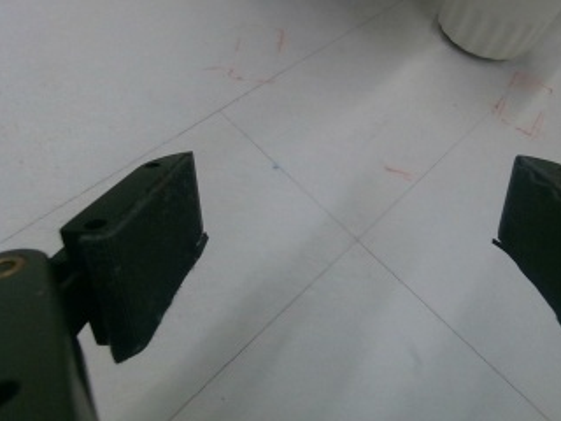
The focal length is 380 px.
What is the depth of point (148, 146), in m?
0.170
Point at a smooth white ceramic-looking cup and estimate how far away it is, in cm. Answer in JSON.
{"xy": [495, 28], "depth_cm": 20.4}
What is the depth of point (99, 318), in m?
0.072
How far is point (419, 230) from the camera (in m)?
0.169
